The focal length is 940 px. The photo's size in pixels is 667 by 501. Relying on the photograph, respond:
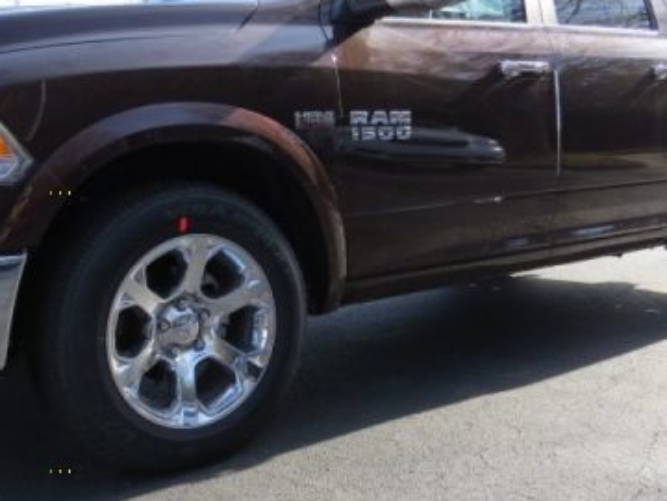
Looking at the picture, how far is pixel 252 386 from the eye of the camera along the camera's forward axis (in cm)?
294

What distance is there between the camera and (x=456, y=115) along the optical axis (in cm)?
347

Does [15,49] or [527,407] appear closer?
[15,49]

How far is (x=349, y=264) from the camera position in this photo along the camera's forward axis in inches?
127

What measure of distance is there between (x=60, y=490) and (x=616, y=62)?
2933mm

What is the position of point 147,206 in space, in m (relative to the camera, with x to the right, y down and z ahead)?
(-0.54, -0.13, 2.69)

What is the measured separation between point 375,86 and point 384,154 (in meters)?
0.23

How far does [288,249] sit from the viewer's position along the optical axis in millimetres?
2980

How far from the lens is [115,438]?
2.66 meters

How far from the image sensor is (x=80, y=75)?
2581 mm

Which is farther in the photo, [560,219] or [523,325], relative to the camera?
[523,325]

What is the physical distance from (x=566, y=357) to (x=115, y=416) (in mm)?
2345

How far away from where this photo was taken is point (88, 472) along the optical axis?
114 inches

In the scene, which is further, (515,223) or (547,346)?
(547,346)

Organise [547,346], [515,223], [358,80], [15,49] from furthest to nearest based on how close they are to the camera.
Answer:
1. [547,346]
2. [515,223]
3. [358,80]
4. [15,49]

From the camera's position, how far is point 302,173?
2.99 meters

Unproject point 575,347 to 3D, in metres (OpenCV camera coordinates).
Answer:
(1.13, 0.46, 4.46)

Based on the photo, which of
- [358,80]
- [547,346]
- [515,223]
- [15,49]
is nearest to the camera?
[15,49]

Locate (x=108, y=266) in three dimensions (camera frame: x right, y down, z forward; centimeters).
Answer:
(-63, 4, 259)

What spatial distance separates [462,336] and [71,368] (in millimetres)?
2502

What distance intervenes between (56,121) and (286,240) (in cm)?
87

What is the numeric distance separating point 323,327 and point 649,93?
1910 mm

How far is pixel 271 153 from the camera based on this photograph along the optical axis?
290 centimetres
